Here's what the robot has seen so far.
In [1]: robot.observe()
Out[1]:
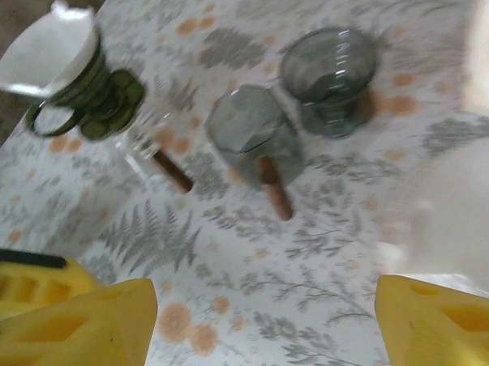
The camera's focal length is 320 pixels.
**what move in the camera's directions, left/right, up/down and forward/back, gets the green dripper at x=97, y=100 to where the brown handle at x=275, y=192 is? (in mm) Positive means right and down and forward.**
+183, +93, -35

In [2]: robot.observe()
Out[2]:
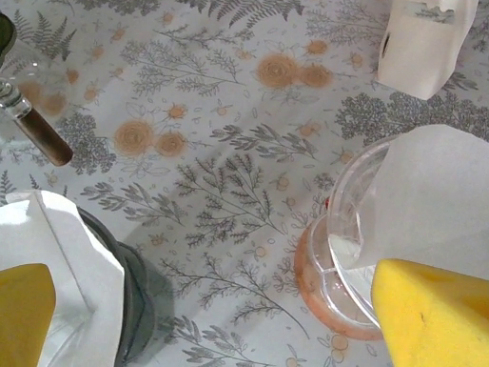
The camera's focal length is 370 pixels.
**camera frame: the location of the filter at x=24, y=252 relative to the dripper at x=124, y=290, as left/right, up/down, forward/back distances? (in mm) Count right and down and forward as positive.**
-61, -6, +33

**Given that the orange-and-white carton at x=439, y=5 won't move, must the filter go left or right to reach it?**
right

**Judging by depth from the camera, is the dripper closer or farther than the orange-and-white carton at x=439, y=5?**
closer

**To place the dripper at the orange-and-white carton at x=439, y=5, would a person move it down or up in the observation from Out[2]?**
up

